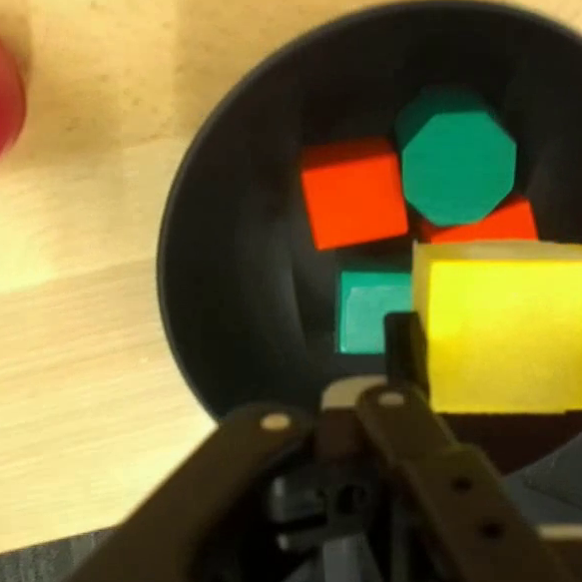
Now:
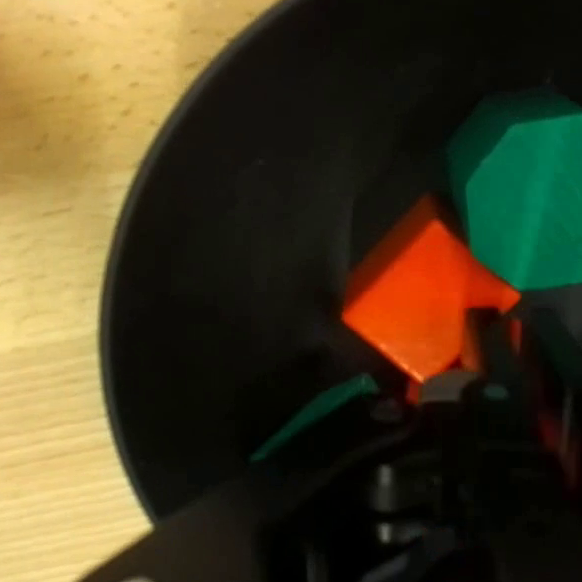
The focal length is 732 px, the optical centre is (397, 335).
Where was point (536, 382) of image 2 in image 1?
moved
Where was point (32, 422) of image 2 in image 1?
[67, 334]
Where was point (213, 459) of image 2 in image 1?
[222, 347]
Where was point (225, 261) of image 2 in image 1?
[225, 212]
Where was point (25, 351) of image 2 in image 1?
[61, 281]
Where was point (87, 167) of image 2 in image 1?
[107, 143]
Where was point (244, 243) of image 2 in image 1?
[236, 199]
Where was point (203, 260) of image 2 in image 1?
[212, 213]
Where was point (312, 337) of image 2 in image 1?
[280, 262]
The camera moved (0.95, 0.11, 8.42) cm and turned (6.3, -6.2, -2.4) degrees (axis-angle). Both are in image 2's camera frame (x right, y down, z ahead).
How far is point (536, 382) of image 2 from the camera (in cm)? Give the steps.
Match in image 1: it moved, so can't triangulate
Depth: about 16.0 cm
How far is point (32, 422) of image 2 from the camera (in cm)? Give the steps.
Match in image 1: (67, 334)
Lens distortion: small
Corrected for the turn = (67, 334) rotated by (-6.3, 6.2, 2.4) degrees = (156, 401)
Shift in x = 156 - 32 = 124 px
Pixels from centre = 156 - 397 = -241 px
Depth = (focal length * move right - pixels from centre * move ahead) / shift = (732 * 0.95 - (-241) * 8.42) / 124 = (695.4 - (-2029.22)) / 124 = 2724.62 / 124 = 22.0 cm
